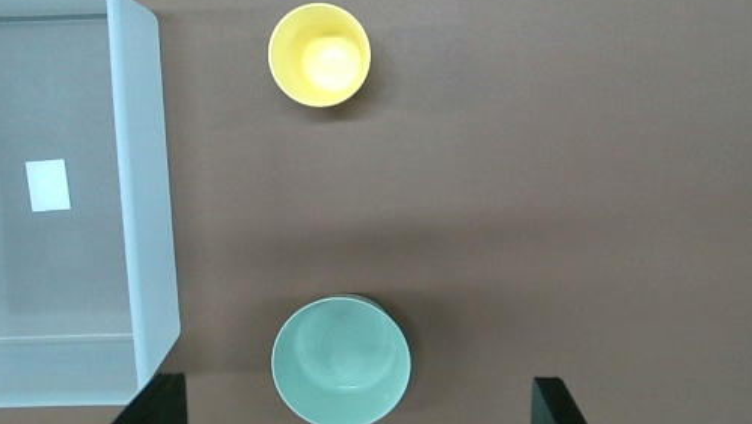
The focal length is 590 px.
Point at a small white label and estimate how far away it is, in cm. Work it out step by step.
Position in the image: (44, 174)
Edges: (44, 161), (51, 210)
Size in the image = √((51 - 44)² + (210 - 161)²) = 49 px
Actual size ≈ 4.5 cm
Depth = focal length × actual size / size in the image = 590 × 4.5 / 49 = 54.2 cm
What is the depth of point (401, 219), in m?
0.532
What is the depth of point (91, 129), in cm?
52.1
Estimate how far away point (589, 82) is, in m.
0.518
